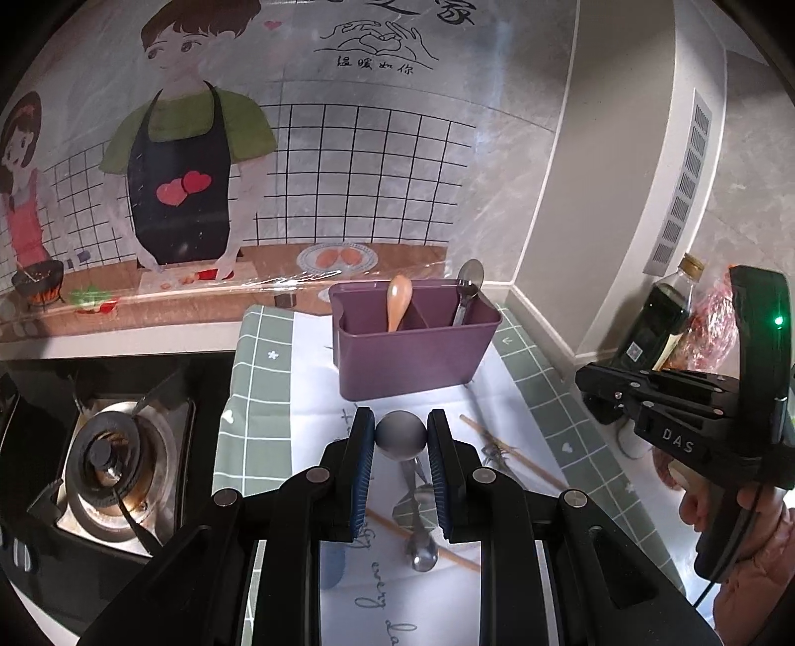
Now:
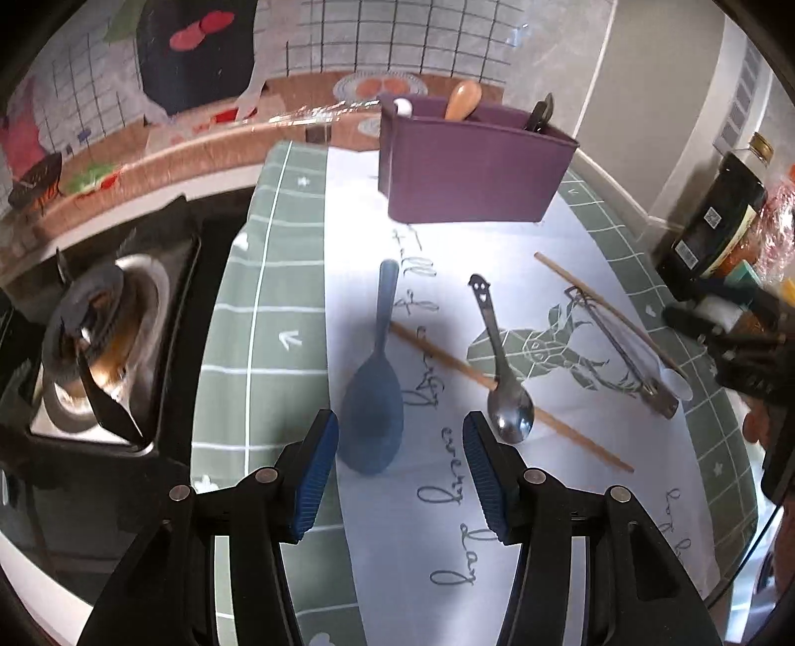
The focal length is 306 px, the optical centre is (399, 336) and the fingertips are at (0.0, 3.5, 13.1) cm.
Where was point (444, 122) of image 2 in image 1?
[381, 335]
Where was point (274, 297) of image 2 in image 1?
[256, 468]
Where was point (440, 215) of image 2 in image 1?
[381, 393]
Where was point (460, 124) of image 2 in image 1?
[394, 333]
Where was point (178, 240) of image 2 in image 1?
[177, 403]
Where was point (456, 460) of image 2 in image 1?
[381, 583]
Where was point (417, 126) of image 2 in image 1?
[358, 340]
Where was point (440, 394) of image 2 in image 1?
[372, 540]
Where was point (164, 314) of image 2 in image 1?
[174, 467]
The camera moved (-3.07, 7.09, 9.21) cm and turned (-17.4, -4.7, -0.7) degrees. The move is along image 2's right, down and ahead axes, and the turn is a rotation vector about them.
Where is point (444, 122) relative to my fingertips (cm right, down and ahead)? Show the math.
Same point in image 1: (381, 335)
Lens distortion: too large to triangulate
Estimated depth ≈ 18.6 cm
Right of the camera ≈ 3.4 cm
Down from the camera ≈ -15.9 cm
Offset = (right, down, depth) − fingertips = (3.4, -15.9, 18.6) − (0.0, 3.5, 13.1) = (3.4, -19.4, 5.5) cm
Is that point where the fingertips would close? no
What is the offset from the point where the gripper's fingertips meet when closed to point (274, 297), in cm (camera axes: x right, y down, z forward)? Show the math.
Same point in image 1: (256, 468)
Lens distortion: too large to triangulate
Estimated depth ≈ 20.2 cm
Right of the camera ≈ -8.8 cm
Down from the camera ≈ -2.7 cm
Offset = (right, down, depth) − fingertips = (-8.8, -2.7, 20.2) − (0.0, 3.5, 13.1) = (-8.8, -6.2, 7.1) cm
Is that point where the fingertips would close? no
